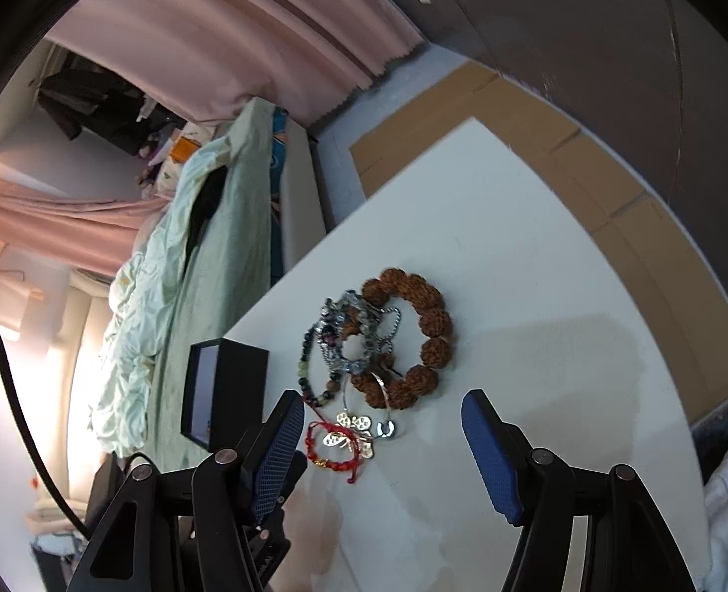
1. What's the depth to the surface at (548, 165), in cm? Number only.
59.4
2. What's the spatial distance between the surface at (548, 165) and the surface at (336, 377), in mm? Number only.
703
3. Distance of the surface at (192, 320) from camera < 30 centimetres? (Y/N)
N
